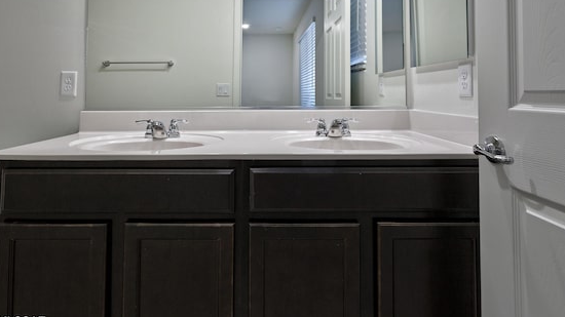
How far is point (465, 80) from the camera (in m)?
1.246
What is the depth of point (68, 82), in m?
1.641
